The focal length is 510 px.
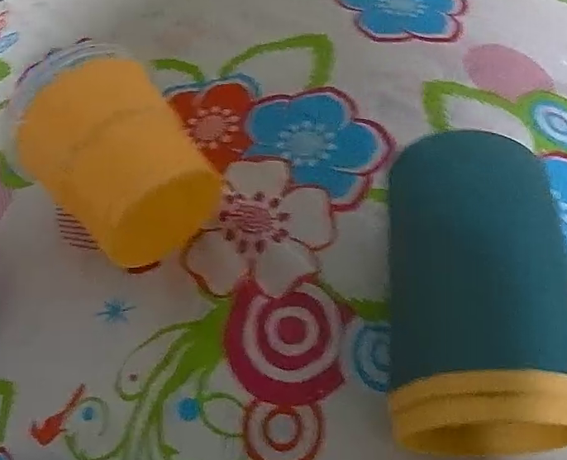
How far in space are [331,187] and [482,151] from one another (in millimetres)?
76

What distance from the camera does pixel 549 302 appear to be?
13.2 cm

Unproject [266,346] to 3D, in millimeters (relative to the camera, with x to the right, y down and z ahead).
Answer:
(-6, 44, 188)

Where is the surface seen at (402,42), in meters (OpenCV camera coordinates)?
(0.068, -0.115, 0.284)

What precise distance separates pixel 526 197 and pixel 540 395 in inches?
2.67

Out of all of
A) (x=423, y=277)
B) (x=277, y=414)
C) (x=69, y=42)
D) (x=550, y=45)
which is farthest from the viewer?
(x=69, y=42)

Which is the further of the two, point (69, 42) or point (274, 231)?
point (69, 42)

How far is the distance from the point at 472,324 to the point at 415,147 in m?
0.076

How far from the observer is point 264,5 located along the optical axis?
0.318 metres

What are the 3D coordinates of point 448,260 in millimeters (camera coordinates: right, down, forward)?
(49, 8, 147)

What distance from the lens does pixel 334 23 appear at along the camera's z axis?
29.8cm

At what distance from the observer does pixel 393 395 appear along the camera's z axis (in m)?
0.141

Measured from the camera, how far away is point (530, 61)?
0.274m

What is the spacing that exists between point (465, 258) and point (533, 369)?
39 millimetres

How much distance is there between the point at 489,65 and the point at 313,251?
165 mm

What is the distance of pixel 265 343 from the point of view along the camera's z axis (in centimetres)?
18.9

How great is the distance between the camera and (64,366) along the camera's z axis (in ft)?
0.629

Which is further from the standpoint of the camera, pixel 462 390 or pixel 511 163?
pixel 511 163

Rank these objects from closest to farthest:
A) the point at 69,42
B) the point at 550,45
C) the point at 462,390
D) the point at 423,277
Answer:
the point at 462,390 → the point at 423,277 → the point at 550,45 → the point at 69,42

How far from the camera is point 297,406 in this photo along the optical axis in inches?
6.87

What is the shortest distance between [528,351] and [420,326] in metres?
0.033

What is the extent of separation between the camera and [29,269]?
0.221 m

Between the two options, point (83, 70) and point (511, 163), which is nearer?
point (511, 163)
